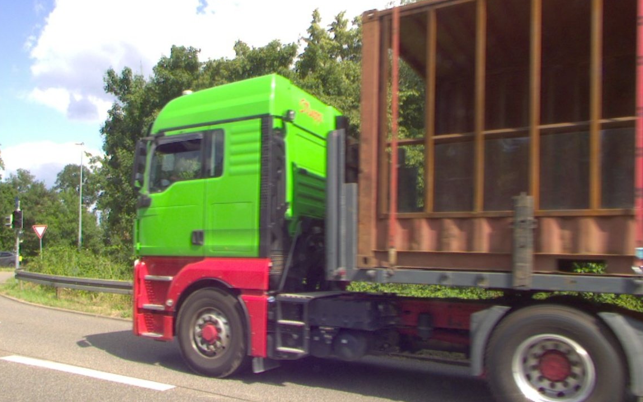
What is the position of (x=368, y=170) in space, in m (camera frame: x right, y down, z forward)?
(0.54, -0.34, 6.66)

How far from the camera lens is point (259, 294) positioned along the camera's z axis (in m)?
6.17

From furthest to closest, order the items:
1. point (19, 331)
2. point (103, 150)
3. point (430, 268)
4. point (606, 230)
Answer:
1. point (103, 150)
2. point (19, 331)
3. point (430, 268)
4. point (606, 230)

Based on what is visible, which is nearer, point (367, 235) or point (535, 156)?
point (367, 235)

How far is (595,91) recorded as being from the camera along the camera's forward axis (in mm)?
7240

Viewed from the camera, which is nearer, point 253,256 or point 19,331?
point 253,256

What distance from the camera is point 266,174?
630 cm

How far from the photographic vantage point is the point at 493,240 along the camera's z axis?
17.1 feet

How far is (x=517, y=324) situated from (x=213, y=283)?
361 cm

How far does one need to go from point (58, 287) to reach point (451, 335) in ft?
46.9

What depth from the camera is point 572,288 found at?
4.83 meters

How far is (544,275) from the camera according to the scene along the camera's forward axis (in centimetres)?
493

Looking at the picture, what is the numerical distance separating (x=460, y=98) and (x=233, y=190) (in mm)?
3467

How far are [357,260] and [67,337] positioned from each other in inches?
226

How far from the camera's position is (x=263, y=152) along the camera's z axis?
6321mm

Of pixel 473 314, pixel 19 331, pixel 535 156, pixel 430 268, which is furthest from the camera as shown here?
pixel 19 331

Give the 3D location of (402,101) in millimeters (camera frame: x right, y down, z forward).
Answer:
(768, -920, 5577)

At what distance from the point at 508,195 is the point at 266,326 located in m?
3.61

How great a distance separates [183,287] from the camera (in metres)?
6.58

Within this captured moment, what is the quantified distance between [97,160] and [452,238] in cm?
4300

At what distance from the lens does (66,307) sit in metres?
13.1

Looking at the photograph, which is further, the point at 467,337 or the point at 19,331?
the point at 19,331

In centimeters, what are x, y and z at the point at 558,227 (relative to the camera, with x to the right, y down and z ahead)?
(199, 23, 500)
